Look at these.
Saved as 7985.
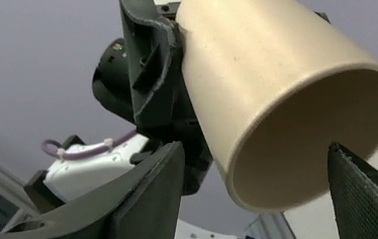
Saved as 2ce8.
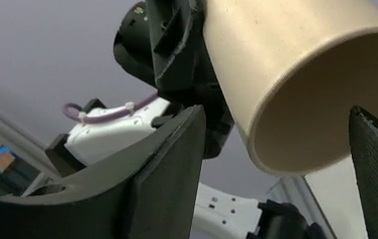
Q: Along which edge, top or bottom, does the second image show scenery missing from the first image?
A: Bottom
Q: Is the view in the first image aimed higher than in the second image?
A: Yes
